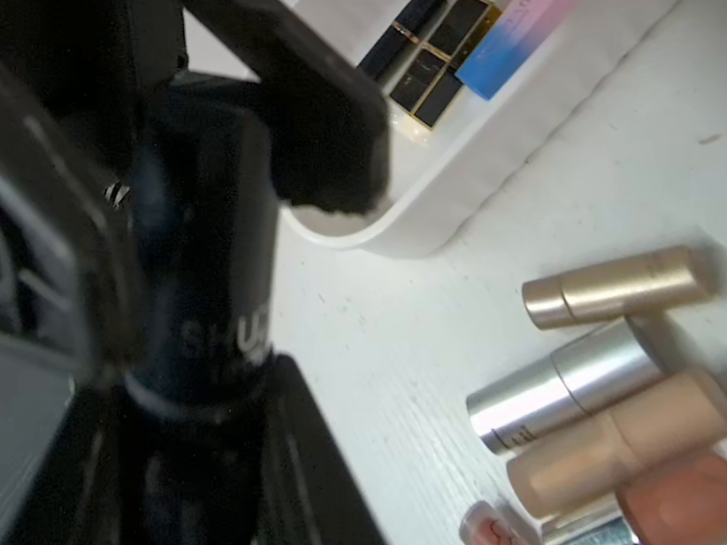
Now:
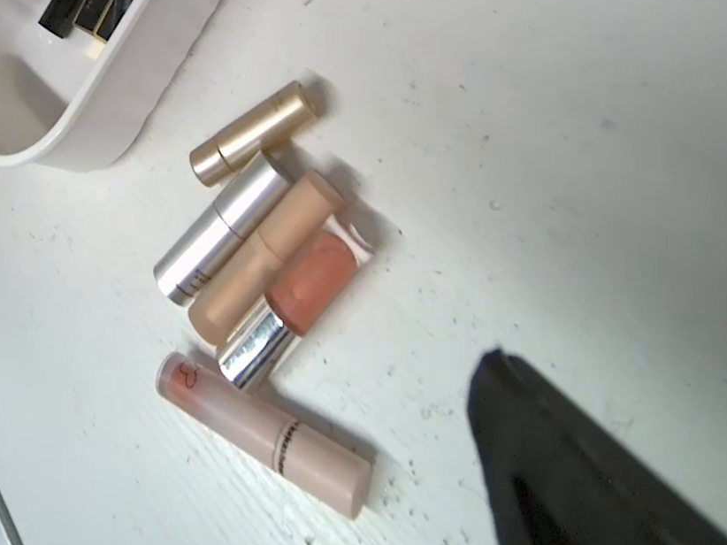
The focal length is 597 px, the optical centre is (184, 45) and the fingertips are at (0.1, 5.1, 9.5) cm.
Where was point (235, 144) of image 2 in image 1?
[587, 295]
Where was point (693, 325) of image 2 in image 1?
out of view
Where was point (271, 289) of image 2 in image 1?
[625, 492]
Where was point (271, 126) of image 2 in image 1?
[641, 291]
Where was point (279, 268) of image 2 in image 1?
[638, 471]
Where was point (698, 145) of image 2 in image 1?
out of view
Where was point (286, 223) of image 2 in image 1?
[653, 419]
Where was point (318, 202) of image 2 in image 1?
[707, 411]
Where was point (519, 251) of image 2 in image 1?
out of view
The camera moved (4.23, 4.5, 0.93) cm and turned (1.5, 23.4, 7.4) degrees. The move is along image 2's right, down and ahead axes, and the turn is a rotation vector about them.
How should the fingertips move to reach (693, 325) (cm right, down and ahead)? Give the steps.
Match in image 1: out of view, so can't triangulate
Estimated depth ≈ 18.8 cm
Right of the camera ≈ 16.1 cm
Down from the camera ≈ 8.2 cm
From the fingertips = (right, down, depth) - fingertips = (16.1, 8.2, 18.8) - (0.1, 5.1, 9.5) = (16.0, 3.1, 9.3) cm
Between the fingers? no
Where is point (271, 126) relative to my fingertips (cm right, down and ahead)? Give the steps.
Match in image 1: (641, 291)
Lens distortion: small, but non-square pixels can throw off triangulation
Estimated depth ≈ 27.5 cm
Right of the camera ≈ 4.0 cm
Down from the camera ≈ 3.5 cm
From the fingertips = (right, down, depth) - fingertips = (4.0, 3.5, 27.5) - (0.1, 5.1, 9.5) = (3.9, -1.6, 18.0) cm
Between the fingers? no
